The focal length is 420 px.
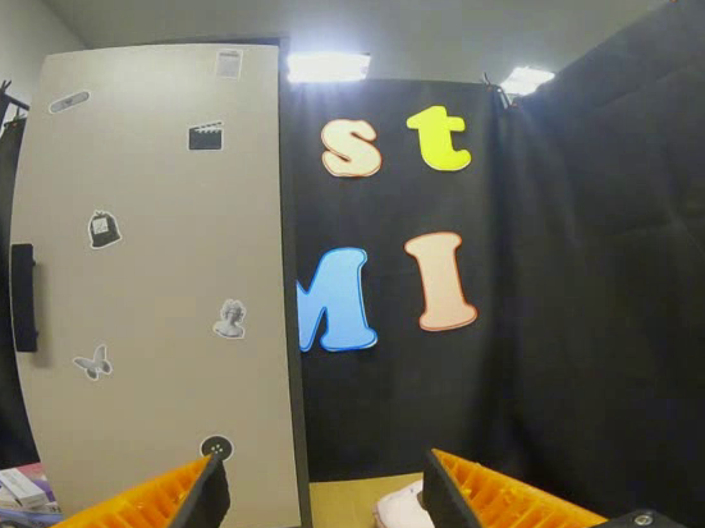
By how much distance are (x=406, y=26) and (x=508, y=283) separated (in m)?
2.33

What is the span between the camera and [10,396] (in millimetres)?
749

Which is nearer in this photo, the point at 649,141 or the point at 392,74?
the point at 649,141

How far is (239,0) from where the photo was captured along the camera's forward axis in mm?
2041

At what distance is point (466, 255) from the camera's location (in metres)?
1.14

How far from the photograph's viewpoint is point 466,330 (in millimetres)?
1076

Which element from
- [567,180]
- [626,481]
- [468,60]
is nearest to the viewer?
[626,481]

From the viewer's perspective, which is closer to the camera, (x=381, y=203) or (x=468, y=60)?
(x=381, y=203)

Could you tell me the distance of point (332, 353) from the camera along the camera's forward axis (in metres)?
1.04

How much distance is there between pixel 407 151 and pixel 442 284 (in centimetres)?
48.0

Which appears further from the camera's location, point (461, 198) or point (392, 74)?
point (392, 74)

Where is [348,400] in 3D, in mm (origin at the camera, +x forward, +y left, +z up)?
(1011, 6, -402)

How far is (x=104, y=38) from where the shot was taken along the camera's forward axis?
210.5 centimetres

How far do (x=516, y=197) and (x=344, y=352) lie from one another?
27.76 inches

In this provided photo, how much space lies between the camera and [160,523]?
8.8 cm

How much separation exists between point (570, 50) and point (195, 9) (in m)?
2.73

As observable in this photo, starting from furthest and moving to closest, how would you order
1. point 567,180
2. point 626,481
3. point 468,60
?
point 468,60 → point 567,180 → point 626,481

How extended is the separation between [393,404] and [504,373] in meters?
0.33

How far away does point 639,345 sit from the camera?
722 millimetres

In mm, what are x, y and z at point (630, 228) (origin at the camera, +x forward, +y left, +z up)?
(785, -641, 98)

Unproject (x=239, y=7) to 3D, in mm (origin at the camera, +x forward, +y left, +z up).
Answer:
(2102, 685, 1910)

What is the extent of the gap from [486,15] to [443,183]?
204.8 cm

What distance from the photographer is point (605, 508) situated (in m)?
0.66
